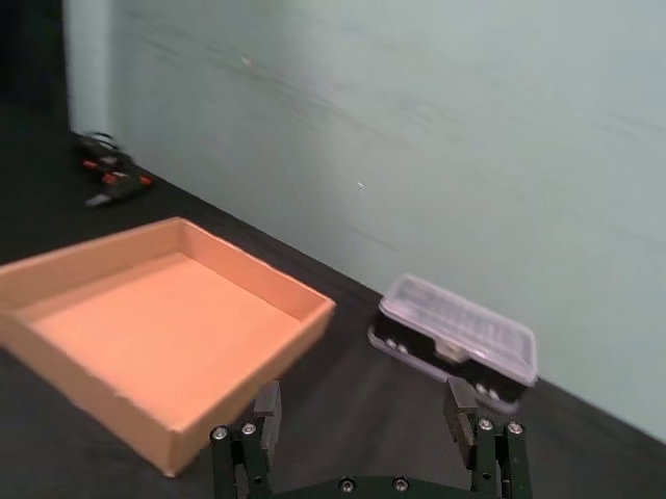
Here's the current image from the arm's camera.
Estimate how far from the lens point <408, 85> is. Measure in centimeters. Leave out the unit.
68.8
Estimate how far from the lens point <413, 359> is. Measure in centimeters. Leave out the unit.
40.0
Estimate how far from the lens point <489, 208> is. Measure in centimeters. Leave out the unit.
68.0
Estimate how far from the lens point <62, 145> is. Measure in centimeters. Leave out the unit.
63.3
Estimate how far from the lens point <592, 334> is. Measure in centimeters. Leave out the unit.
65.5
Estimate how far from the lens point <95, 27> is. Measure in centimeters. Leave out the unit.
95.1
